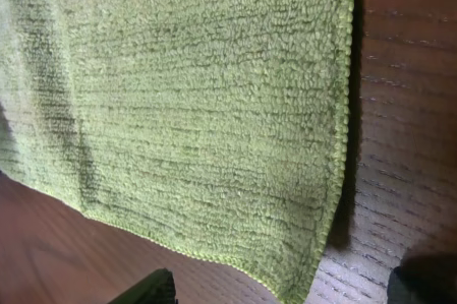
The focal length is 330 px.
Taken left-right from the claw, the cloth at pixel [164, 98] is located 45 mm left.
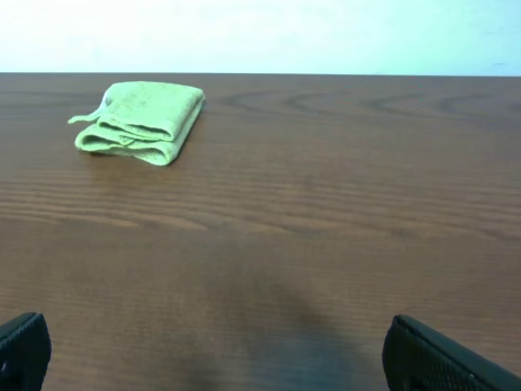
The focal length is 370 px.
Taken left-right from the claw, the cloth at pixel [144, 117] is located 76 mm left.
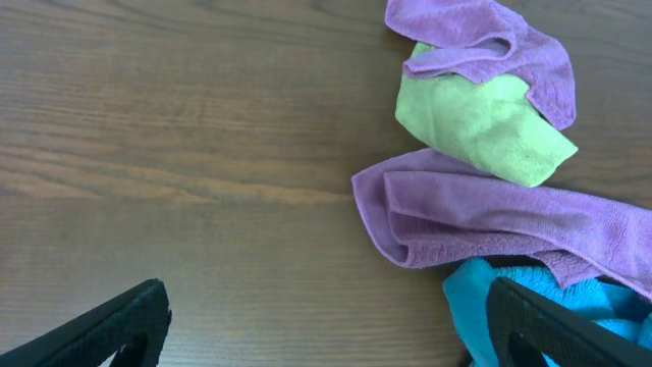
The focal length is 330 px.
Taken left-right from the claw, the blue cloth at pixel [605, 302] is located 249 mm right.
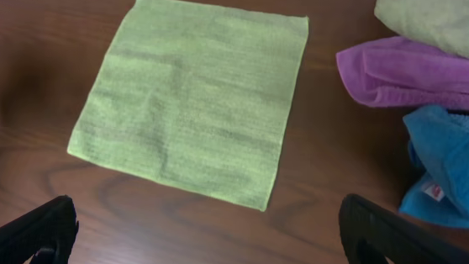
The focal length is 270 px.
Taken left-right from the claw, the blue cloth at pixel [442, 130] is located 244 mm right.
